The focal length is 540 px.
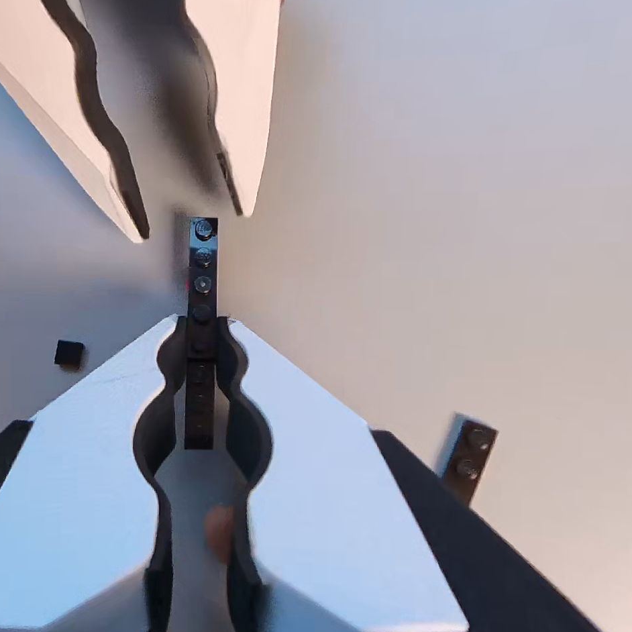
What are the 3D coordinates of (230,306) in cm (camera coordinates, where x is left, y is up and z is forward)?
(2.8, 0.2, 16.1)

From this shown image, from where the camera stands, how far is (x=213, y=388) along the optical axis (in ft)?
0.469

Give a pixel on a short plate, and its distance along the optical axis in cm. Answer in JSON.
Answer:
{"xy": [469, 453], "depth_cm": 14.4}

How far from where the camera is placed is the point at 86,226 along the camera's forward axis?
6.71 inches

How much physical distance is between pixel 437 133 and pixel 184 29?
0.294 feet

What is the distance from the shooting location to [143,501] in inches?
2.90

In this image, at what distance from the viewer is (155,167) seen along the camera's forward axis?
0.173m

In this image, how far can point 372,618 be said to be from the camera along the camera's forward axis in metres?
0.064

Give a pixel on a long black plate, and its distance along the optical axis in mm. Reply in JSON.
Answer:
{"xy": [202, 278], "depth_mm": 145}

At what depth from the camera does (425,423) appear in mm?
149

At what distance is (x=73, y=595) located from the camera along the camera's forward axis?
0.192ft

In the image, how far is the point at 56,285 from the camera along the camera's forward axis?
166mm

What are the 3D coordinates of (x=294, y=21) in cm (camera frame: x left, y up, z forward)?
(1.0, 9.0, 18.0)
